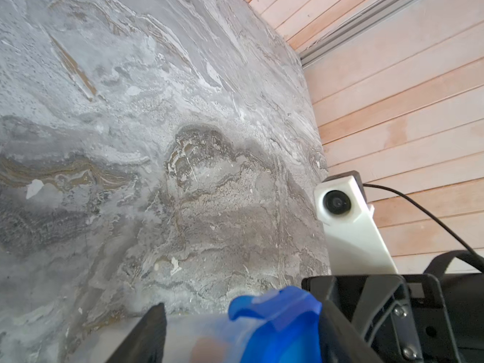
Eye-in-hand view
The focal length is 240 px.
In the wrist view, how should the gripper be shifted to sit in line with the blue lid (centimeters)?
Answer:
right: 2.0 centimeters / down: 0.7 centimeters
